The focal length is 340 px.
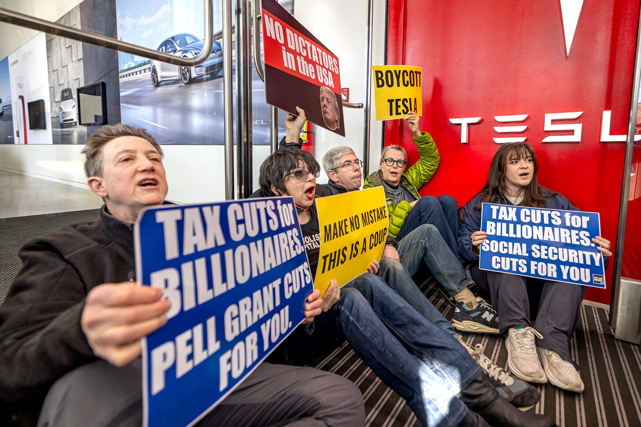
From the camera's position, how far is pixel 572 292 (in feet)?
5.11

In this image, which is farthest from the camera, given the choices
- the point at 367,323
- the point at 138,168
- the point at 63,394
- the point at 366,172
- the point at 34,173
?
the point at 366,172

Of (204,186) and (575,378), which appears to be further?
(204,186)

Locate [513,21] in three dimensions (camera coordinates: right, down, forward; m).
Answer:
(1.29, -1.29, 2.31)

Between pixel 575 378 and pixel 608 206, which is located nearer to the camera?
pixel 575 378

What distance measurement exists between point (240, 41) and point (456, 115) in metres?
1.69

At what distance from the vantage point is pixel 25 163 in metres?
1.64

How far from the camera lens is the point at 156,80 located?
2.04 metres

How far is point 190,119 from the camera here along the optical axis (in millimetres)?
2615

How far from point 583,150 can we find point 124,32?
2.55 metres

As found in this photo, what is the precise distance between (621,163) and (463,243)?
3.51ft

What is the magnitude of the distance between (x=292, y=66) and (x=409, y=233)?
1181mm

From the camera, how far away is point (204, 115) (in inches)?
99.7

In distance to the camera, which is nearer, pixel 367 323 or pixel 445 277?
pixel 367 323

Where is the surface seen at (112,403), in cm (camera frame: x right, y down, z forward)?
(-38, 35, 63)

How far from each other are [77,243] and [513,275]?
69.7 inches

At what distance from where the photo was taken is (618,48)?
1988mm

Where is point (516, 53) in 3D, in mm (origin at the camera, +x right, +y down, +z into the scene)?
(1316, -1075, 2318)

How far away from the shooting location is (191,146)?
2236mm

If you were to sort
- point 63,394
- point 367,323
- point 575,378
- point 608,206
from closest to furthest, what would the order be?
1. point 63,394
2. point 367,323
3. point 575,378
4. point 608,206

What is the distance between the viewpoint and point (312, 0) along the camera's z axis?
3.40m

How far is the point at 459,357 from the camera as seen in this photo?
109 cm

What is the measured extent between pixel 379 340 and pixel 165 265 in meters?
0.73
